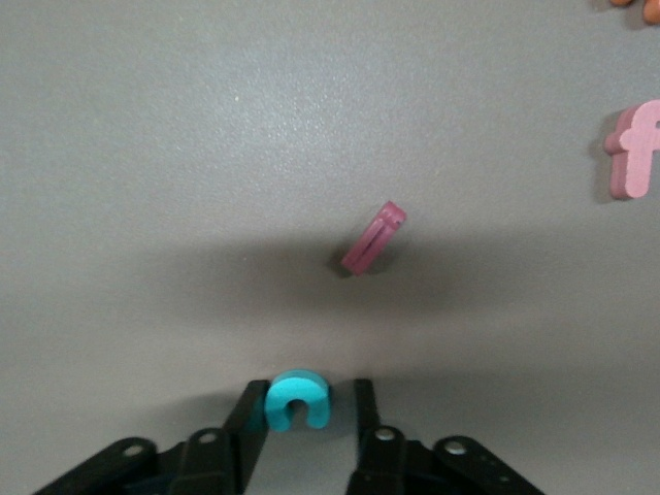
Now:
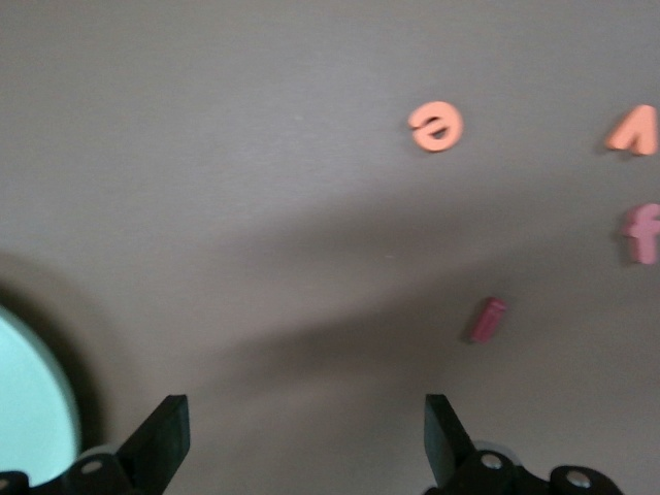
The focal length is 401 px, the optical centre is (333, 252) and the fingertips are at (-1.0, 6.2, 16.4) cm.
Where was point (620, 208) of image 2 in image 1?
[613, 105]
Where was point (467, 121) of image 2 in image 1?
out of view
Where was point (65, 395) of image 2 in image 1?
out of view
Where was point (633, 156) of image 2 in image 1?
[647, 24]
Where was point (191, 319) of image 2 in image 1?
out of view
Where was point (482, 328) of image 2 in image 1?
[360, 251]
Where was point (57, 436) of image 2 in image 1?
out of view
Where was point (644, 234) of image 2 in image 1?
[638, 149]
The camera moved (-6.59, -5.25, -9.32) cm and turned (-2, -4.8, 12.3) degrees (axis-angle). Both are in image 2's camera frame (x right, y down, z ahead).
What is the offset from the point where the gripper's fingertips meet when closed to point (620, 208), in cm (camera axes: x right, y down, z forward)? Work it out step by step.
Match in image 1: (613, 105)
Lens distortion: small
Without the rotation = (613, 105) rotated by (2, 4.8, -12.3) degrees = (628, 14)
Parallax in y = 14 - 208 = -194 px
Pixels from centre = 14 - 252 = -238 px
Depth = (focal length * move down - pixels from centre * move ahead) / parallax = (401 * (-5.25) - (-238) * (-9.32)) / (-194) = (-2105.25 - 2218.16) / (-194) = -4323.41 / (-194) = 22.3 cm
Right of the camera ≈ 16.2 cm
Down from the camera ≈ -2.4 cm
From the fingertips = (right, down, depth) - fingertips = (16.2, -2.4, 22.3) - (-1.0, 6.2, 16.4) = (17.2, -8.6, 5.9) cm
Would the fingertips close on that exact spot? no
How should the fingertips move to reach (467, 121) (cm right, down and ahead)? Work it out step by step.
Match in image 1: out of view, so can't triangulate
Depth ≈ 21.6 cm
Right of the camera = (x - centre x) * depth / focal length = (467 - 333) * 21.6 / 401 = 7.2 cm
Down from the camera = (y - centre y) * depth / focal length = (121 - 252) * 21.6 / 401 = -7.1 cm
From the fingertips = (right, down, depth) - fingertips = (7.2, -7.1, 21.6) - (-1.0, 6.2, 16.4) = (8.2, -13.3, 5.2) cm
Would the fingertips close on that exact spot? no
